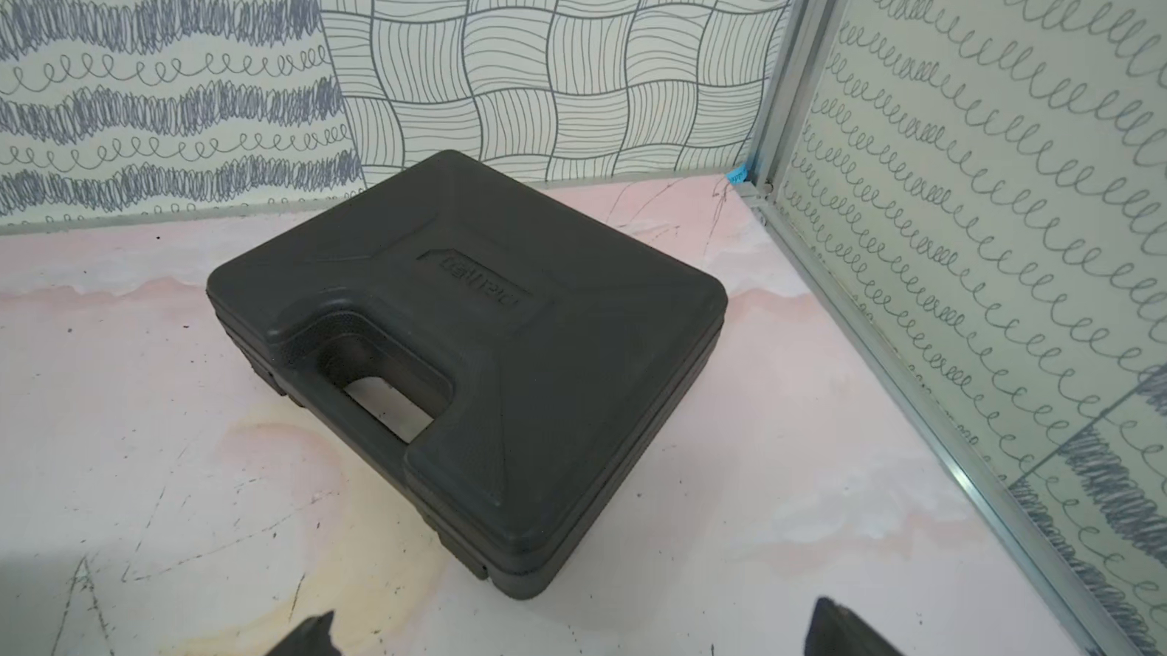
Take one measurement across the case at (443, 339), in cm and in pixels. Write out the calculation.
Actual size ≈ 18.2 cm
Edges: (361, 456), (545, 196)
Size in pixels = √((545 − 361)² + (456 − 196)²) = 319 px
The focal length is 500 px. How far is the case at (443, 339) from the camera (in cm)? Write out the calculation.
Depth = focal length × actual size ÷ size in pixels = 500 × 18.2 ÷ 319 = 28.5 cm
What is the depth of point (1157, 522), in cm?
25.0
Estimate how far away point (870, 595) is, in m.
0.235
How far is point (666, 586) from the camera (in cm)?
23.4
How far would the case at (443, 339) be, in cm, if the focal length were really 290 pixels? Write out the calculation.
Depth = focal length × actual size ÷ size in pixels = 290 × 18.2 ÷ 319 = 16.5 cm
